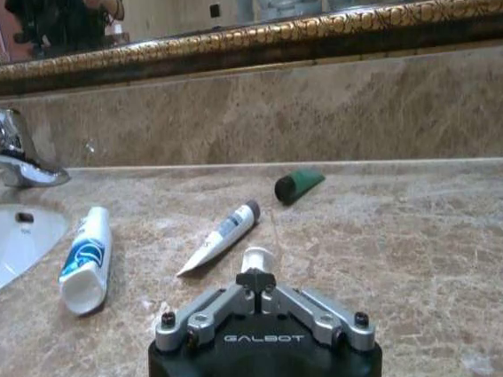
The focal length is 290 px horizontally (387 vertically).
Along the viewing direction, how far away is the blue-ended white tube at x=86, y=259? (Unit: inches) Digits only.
10.1
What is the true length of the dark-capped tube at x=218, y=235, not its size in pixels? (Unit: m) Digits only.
0.106
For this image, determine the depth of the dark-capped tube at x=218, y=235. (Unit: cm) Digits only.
30.3
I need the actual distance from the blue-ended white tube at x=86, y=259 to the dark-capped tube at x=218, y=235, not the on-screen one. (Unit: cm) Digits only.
12.4
